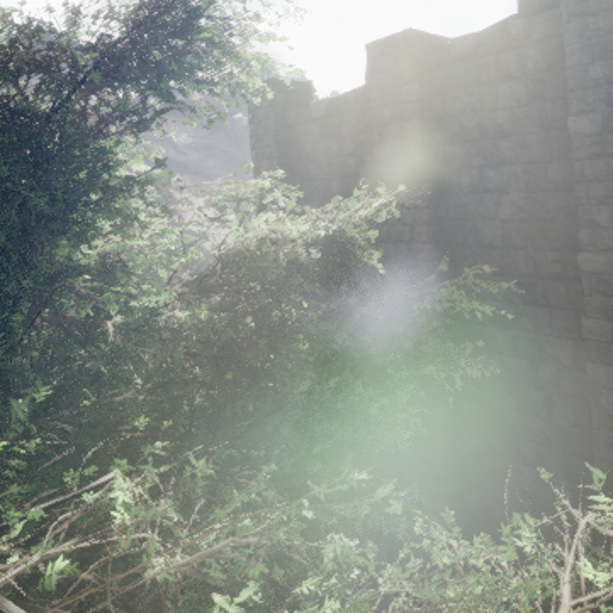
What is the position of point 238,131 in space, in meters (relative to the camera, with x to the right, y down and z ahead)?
(-8.34, -22.55, 69.21)

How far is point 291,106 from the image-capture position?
13684 mm

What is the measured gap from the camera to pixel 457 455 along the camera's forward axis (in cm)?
1079

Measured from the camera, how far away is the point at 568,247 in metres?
7.95

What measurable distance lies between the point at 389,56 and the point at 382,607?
11.8 m

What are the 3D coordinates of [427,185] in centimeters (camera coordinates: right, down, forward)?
(226, -225, 969)

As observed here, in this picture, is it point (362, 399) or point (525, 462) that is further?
point (525, 462)

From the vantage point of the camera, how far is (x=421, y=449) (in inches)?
434

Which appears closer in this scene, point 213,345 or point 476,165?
point 213,345

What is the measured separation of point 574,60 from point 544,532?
7781 mm

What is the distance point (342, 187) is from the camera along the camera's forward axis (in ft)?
40.3

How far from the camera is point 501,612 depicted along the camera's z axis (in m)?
1.85

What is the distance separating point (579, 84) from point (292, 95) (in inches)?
329

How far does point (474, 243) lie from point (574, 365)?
268 centimetres

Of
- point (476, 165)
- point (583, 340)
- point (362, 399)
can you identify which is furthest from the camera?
point (476, 165)

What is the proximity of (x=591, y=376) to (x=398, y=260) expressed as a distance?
168 inches

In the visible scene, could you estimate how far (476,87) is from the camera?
8.73 meters

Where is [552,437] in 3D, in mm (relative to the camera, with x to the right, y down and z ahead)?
(4131, 2158, 8900)

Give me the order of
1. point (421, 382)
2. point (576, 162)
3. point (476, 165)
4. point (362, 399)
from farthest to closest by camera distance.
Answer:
1. point (421, 382)
2. point (476, 165)
3. point (576, 162)
4. point (362, 399)

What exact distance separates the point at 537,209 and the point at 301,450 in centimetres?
589

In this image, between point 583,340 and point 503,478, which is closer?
point 583,340

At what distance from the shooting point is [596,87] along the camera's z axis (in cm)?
667

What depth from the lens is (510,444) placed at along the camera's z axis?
968cm
